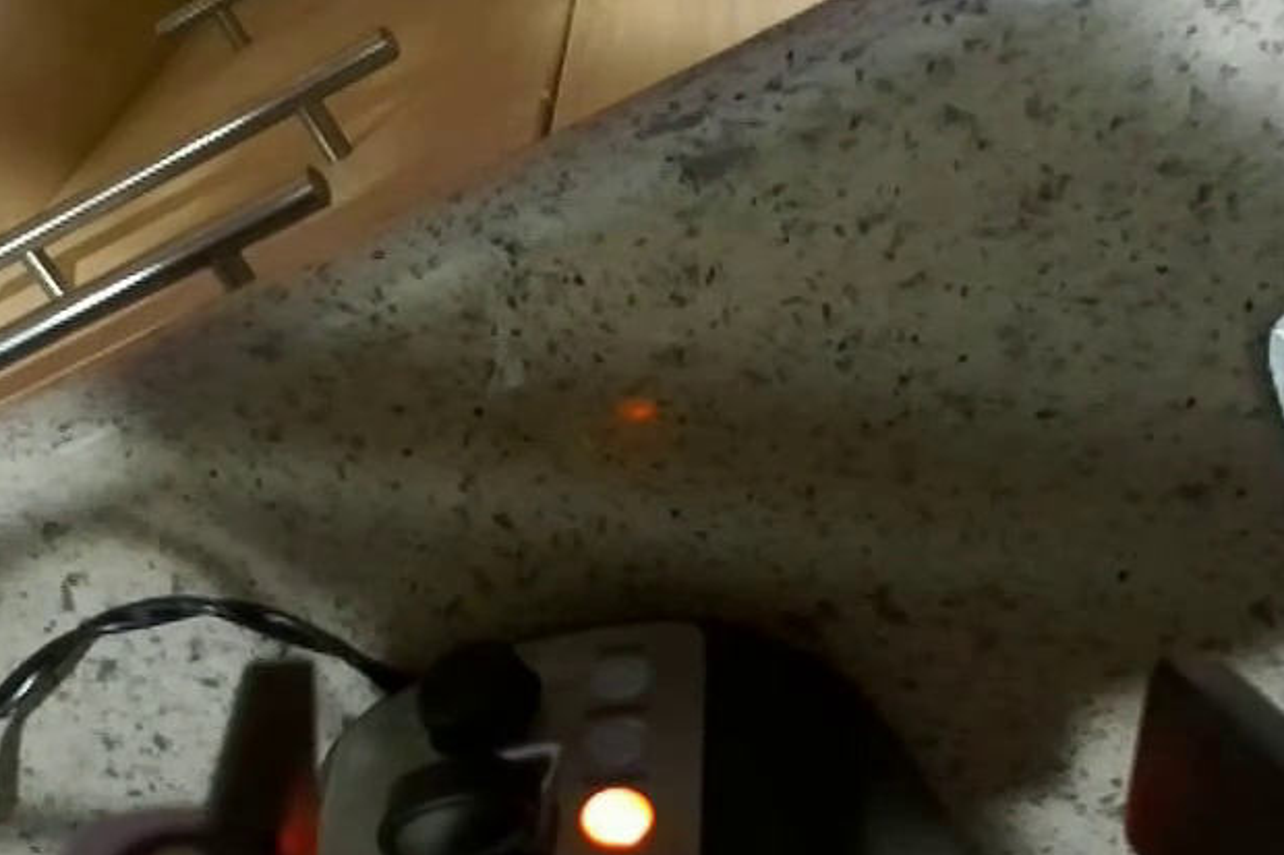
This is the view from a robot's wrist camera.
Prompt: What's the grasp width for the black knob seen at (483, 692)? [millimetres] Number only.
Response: 28

